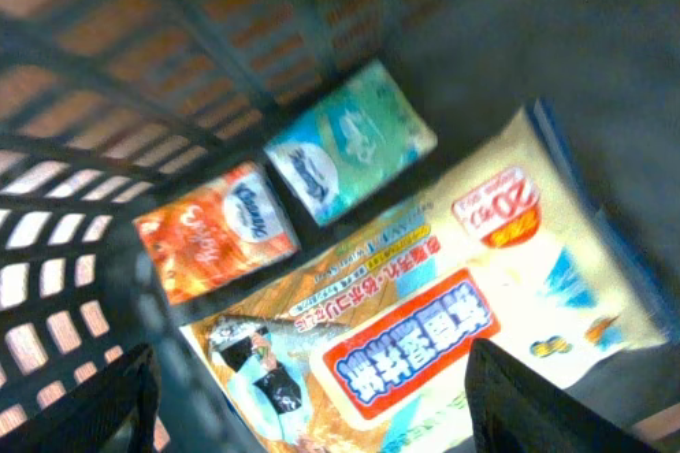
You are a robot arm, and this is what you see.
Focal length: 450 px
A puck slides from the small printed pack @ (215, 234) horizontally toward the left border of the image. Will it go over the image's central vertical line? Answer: no
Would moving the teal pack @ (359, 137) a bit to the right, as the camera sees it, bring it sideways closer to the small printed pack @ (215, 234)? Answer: no
